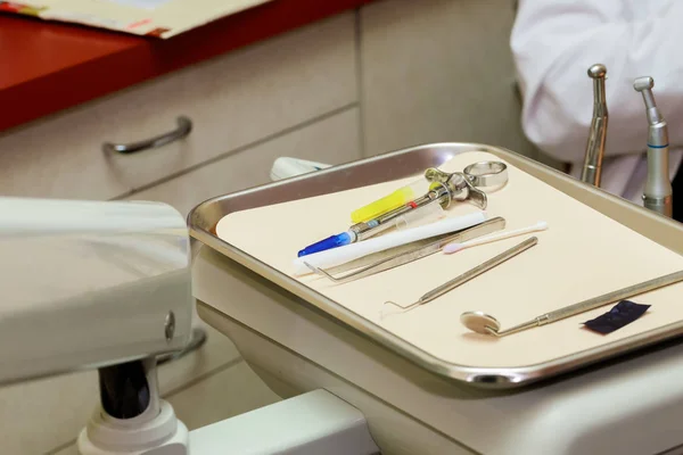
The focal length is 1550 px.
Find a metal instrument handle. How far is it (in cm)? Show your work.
Location: (597, 129)
Endpoints: (592, 184), (600, 64)
Size in pixels = sqrt((600 - 592)^2 + (184 - 64)^2) = 120 px
Physical size: about 10.9 cm
Depth = focal length * physical size / size in pixels = 1550 * 10.9 / 120 = 140.8 cm
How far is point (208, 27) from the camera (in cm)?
171.8
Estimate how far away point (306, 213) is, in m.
1.26
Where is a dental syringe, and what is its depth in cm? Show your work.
Location: (378, 228)
Endpoints: (298, 251), (442, 208)
Size in pixels = sqrt((442 - 298)^2 + (251 - 208)^2) = 150 px
Physical size: about 11.8 cm
Depth = focal length * physical size / size in pixels = 1550 * 11.8 / 150 = 121.9 cm
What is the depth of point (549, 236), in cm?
118.9
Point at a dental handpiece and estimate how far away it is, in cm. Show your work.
Location: (656, 154)
Endpoints: (648, 77), (663, 214)
Size in pixels = sqrt((663 - 648)^2 + (214 - 77)^2) = 138 px
Physical size: about 12.0 cm
Depth = focal length * physical size / size in pixels = 1550 * 12.0 / 138 = 134.8 cm
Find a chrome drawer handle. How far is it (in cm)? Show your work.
Location: (153, 141)
Endpoints: (106, 152), (191, 126)
Size in pixels = sqrt((191 - 106)^2 + (152 - 126)^2) = 89 px
Physical size: about 10.0 cm
Depth = focal length * physical size / size in pixels = 1550 * 10.0 / 89 = 174.2 cm
